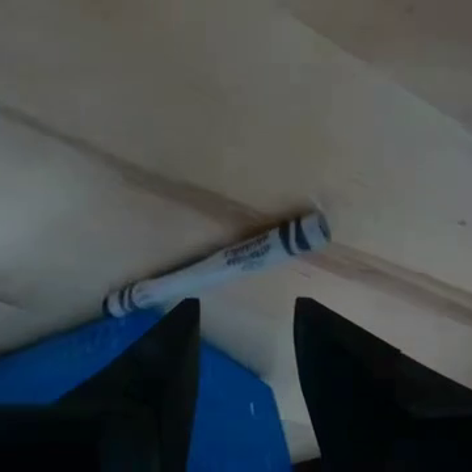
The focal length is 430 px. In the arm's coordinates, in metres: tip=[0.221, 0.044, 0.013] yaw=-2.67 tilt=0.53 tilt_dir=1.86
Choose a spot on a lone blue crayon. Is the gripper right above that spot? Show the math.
Lone blue crayon: at (219, 266)
Where the gripper would land: (254, 266)
Gap right in the image: about -0.009 m
Gap up in the image: about -0.003 m
Image right, in the arm's axes = (cos(yaw), sin(yaw)) = (cos(-2.67), sin(-2.67)) = (-0.891, -0.454)
Image up, in the arm's axes = (-sin(yaw), cos(yaw)) = (0.454, -0.891)
Move = gap right * image right + gap up * image up = -0.009 * (-0.891, -0.454) + (-0.003) * (0.454, -0.891) = (0.007, 0.007) m
Goal = tip + move = (0.221, 0.044) + (0.007, 0.007) = (0.228, 0.051) m
Distance to move = sqrt(0.007^2 + 0.007^2) = 0.010 m
Lined up (within 0.02 m)? 0.010 < 0.02, so yes
